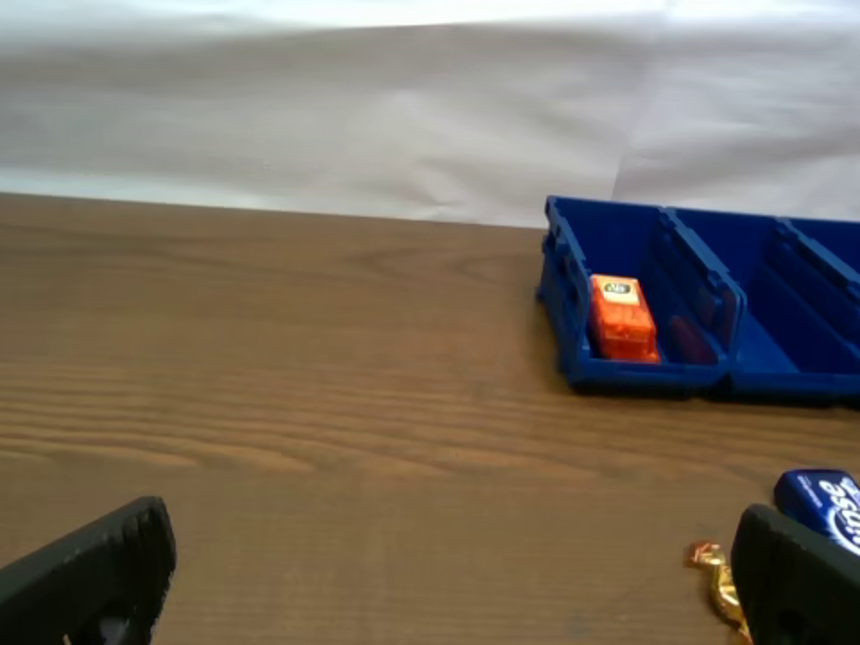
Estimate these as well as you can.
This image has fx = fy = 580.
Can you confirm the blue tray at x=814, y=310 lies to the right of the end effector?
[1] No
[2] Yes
2

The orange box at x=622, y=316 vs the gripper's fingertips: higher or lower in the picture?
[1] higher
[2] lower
1

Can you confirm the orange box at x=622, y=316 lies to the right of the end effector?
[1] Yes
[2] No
1

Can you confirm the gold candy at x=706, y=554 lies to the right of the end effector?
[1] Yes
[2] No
1

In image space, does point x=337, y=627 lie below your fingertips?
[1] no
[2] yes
2

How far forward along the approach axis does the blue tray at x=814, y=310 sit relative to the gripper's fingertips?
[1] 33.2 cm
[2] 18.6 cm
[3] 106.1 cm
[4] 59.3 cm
1

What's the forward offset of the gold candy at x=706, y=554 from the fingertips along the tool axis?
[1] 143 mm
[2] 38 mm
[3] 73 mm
1

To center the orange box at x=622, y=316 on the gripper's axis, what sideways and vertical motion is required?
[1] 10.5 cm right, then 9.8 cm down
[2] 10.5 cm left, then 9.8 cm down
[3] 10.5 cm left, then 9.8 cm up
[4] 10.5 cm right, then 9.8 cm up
1

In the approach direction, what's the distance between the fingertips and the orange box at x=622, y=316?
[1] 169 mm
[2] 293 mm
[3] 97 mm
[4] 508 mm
2

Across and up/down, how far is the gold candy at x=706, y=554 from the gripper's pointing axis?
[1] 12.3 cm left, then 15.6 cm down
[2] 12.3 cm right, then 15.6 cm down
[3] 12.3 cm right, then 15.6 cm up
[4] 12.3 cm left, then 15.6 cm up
2

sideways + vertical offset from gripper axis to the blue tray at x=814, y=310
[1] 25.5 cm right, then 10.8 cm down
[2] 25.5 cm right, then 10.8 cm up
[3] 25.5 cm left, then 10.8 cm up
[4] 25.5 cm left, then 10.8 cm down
1

